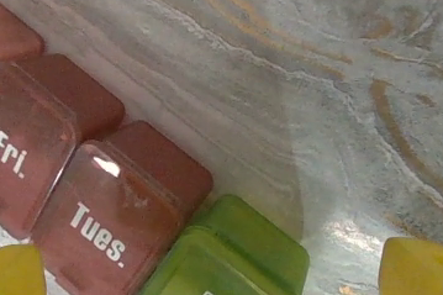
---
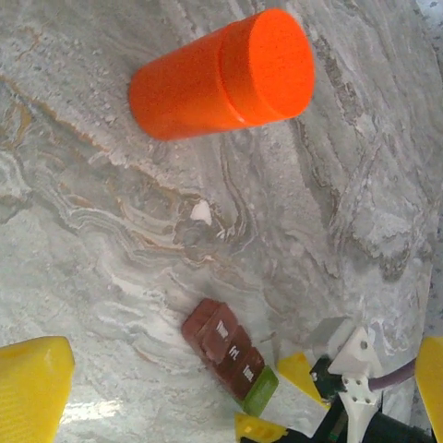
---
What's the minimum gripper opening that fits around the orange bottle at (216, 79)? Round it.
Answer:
About 0.05 metres.
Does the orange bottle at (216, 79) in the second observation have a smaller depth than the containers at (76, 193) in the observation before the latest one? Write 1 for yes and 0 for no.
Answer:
0
